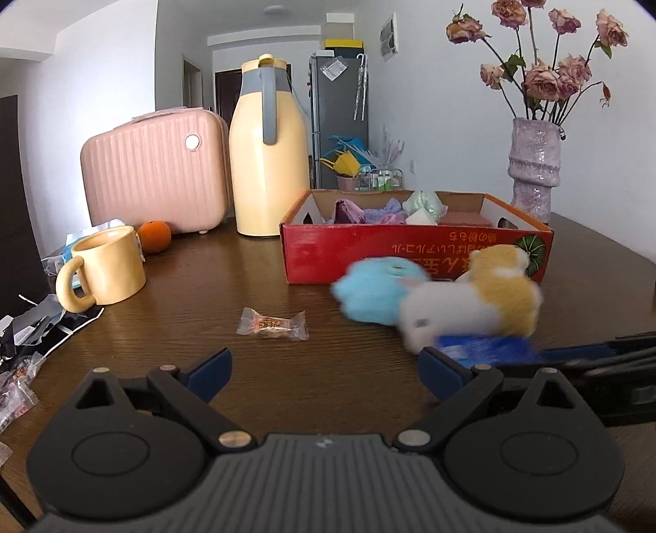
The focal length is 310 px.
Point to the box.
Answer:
[414, 254]

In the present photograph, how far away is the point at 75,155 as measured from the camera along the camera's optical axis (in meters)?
2.057

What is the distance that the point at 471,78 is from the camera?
1.028 m

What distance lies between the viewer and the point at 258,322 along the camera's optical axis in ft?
0.895

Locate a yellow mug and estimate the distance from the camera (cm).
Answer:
(105, 267), 29.3 cm

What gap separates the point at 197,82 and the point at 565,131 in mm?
4135

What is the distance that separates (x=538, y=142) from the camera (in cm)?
49.9

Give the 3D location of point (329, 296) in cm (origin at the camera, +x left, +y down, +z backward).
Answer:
(-0.3, 2.3, -31.9)

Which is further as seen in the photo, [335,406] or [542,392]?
[335,406]

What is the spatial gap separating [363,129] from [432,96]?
1502 millimetres

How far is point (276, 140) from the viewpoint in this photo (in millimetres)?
434

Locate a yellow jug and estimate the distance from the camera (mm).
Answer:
(269,156), 449 mm

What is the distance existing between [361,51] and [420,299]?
326.1 cm

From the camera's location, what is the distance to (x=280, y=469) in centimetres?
4.7

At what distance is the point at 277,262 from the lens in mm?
405

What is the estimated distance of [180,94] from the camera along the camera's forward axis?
102.94 inches

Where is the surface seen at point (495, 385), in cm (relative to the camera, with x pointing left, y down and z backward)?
(-5.1, 3.3, -7.7)

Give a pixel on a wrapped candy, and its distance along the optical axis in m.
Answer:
[273, 324], 0.270 m

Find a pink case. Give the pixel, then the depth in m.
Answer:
(154, 172), 0.465 m

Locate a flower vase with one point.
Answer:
(533, 168)

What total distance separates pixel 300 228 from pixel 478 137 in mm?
1185

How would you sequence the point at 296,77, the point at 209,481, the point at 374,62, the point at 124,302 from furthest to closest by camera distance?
1. the point at 296,77
2. the point at 374,62
3. the point at 124,302
4. the point at 209,481

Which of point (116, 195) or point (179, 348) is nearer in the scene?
point (179, 348)
